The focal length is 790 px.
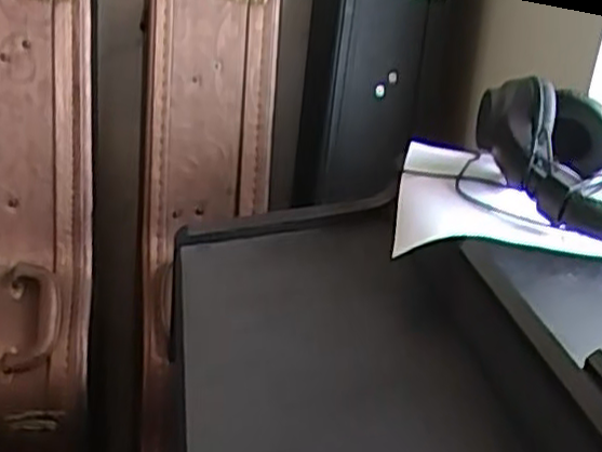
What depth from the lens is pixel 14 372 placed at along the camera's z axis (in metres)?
0.932

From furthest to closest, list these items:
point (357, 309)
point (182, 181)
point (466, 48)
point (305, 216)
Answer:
point (466, 48) → point (182, 181) → point (305, 216) → point (357, 309)

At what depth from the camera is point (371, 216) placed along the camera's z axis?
2.390 ft

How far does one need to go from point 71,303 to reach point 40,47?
33.1 centimetres

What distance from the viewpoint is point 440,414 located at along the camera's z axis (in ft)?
1.520

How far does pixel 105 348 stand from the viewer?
4.217 ft

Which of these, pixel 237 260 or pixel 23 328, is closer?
pixel 237 260

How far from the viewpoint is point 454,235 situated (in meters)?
0.604

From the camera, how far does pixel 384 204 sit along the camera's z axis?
0.737 meters

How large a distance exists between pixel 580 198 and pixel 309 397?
25.5cm

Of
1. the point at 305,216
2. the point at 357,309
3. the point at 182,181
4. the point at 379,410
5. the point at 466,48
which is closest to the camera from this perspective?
the point at 379,410

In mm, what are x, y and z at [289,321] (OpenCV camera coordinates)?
(-9, 72, 599)

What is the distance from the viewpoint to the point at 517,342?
18.65 inches

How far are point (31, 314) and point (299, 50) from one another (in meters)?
0.556

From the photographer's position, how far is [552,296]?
49.9 centimetres

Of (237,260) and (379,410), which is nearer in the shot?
(379,410)

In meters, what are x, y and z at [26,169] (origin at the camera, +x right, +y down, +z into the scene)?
(-0.335, -0.069, 0.980)

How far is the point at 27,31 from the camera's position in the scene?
3.433 ft

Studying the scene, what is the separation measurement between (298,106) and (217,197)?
316 mm

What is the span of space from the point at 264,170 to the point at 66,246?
0.898 feet

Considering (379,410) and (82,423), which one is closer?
(379,410)

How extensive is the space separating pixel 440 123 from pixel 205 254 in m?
0.627

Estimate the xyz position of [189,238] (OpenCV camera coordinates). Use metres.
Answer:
(-0.100, 0.011, 0.718)
